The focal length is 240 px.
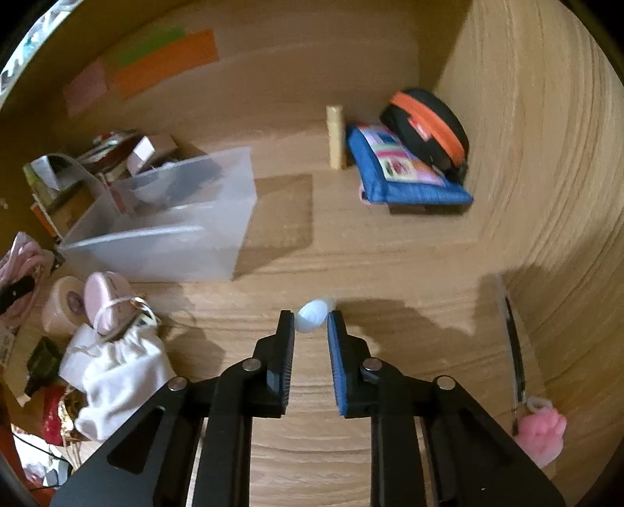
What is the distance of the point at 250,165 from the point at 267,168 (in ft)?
0.363

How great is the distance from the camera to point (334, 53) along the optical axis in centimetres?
26.1

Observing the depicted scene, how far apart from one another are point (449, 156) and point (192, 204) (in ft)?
1.133

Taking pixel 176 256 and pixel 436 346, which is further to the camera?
pixel 176 256

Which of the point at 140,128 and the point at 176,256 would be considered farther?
the point at 140,128

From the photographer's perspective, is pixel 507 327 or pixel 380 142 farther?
pixel 380 142

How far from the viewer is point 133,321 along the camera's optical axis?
174mm

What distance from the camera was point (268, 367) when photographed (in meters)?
0.076

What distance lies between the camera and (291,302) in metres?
0.199

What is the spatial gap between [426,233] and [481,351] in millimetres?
141

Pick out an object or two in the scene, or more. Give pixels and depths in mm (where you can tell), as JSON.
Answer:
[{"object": "small mint-and-white tube", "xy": [312, 314]}, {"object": "black-and-orange case", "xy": [429, 125], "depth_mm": 205}, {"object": "blue pouch", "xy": [406, 176], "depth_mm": 228}, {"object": "bin", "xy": [176, 230], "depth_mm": 170}]

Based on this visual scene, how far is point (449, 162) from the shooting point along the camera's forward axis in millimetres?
217

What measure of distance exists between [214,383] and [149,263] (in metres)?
0.189

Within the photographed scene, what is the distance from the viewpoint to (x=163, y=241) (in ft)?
0.588

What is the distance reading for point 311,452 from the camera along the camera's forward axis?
11.6 centimetres

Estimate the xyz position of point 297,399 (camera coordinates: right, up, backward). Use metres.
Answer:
(-0.008, -0.094, -0.143)

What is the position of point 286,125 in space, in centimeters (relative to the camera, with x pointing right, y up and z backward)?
(-3.8, 21.7, -34.7)

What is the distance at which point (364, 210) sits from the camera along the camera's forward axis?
27.9cm
